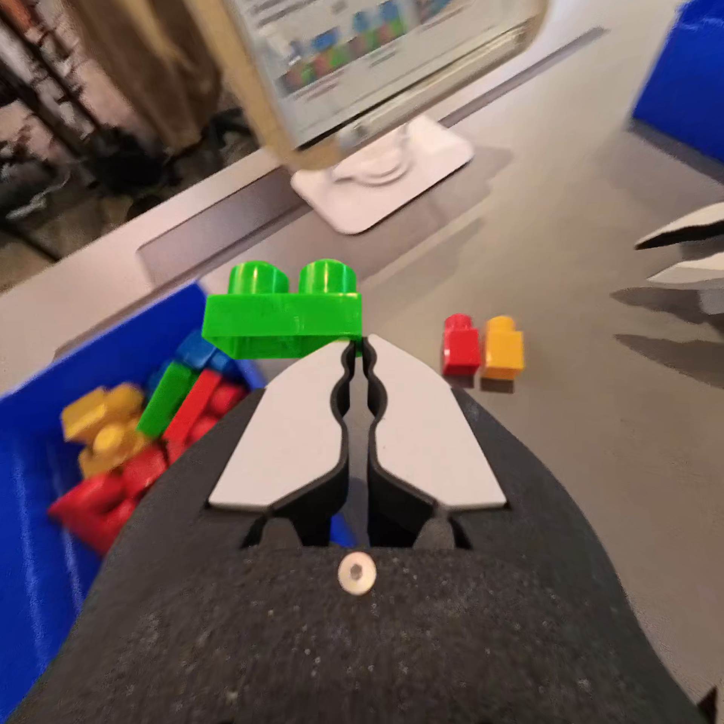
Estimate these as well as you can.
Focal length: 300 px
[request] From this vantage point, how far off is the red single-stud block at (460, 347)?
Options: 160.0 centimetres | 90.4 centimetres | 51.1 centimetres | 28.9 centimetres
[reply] 28.9 centimetres
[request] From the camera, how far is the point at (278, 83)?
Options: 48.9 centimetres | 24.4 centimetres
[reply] 24.4 centimetres
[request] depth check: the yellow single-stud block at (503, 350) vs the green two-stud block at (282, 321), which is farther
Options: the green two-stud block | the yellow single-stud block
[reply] the yellow single-stud block
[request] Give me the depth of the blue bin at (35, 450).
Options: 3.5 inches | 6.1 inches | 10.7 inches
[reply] 10.7 inches
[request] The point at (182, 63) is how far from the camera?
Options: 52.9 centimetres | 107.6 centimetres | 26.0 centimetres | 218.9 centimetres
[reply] 107.6 centimetres
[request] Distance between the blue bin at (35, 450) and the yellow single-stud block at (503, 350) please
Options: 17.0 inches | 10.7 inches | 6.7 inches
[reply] 17.0 inches
